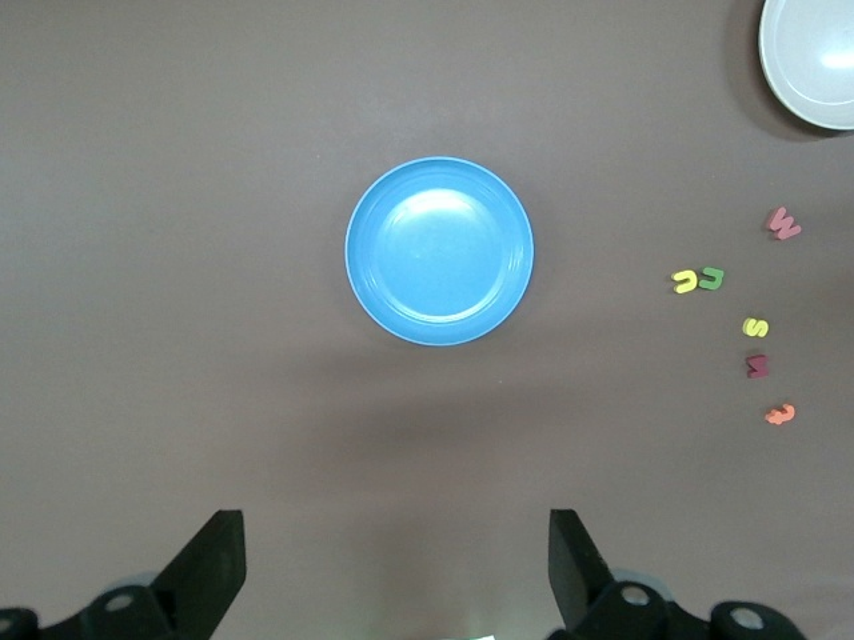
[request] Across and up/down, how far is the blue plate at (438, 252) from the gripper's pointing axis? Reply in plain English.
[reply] The in-plane displacement from the gripper axis to the blue plate at (438, 252) amounts to 1.7 centimeters to the right and 10.6 centimeters up.
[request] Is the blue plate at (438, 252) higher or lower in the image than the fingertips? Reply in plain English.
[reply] In the image, the blue plate at (438, 252) appears higher than the fingertips.
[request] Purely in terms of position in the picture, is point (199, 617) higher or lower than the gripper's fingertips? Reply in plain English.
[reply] Point (199, 617) is lower in the picture.
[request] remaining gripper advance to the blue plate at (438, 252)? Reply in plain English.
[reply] In the pointing direction, the distance still to close between the jaws and the blue plate at (438, 252) is 40.7 centimeters.
